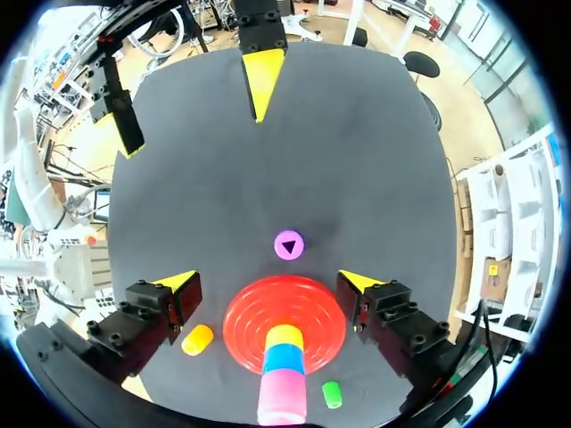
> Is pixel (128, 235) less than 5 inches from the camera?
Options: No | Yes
No
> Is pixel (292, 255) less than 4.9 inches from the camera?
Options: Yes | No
No
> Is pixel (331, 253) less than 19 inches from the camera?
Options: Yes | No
Yes
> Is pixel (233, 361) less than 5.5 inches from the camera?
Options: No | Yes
No
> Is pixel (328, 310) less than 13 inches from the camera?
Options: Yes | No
Yes
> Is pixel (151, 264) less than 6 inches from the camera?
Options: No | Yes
No
